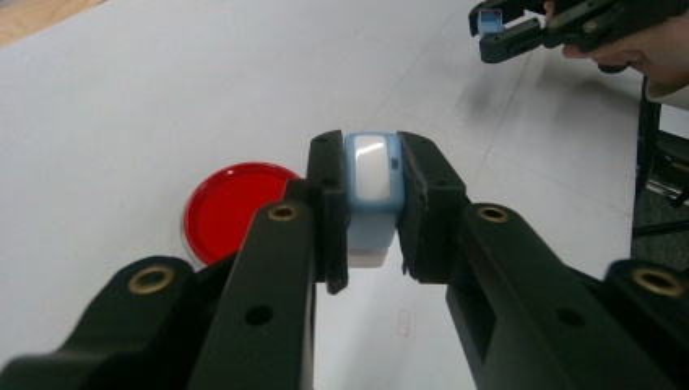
true distance the red dish at (231, 208) to the upright blue bottle at (371, 190) ... 13.4 cm
the upright blue bottle at (371, 190) distance from viewpoint ... 9.8 cm
camera-nearest of the red dish at (231, 208) and the spot at (550, 117) ... The red dish at (231, 208)
3D dist the spot at (460, 18) to the spot at (384, 348) ... 35.8 cm
range to the spot at (413, 164) ... 9.3 cm
the spot at (421, 104) → the spot at (550, 117) length ... 11.4 cm
distance from camera to the spot at (460, 18) ... 38.6 cm
